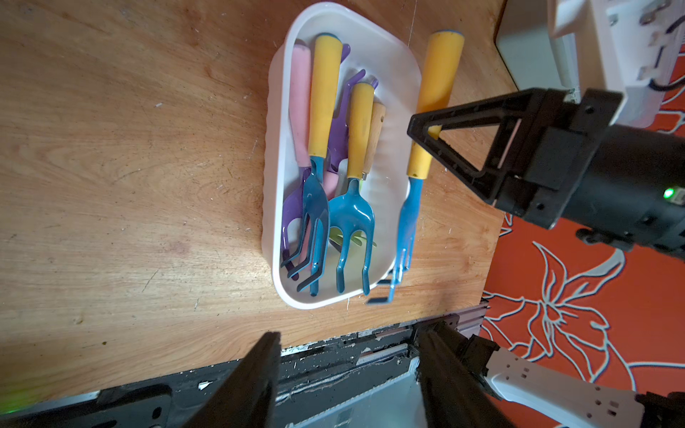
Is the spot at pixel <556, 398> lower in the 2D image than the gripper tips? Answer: yes
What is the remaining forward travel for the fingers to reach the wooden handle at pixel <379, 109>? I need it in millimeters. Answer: around 239 mm
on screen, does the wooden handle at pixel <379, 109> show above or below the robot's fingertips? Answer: above
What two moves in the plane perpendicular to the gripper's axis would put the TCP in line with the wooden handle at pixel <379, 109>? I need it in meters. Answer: right: 0.040 m, then up: 0.057 m
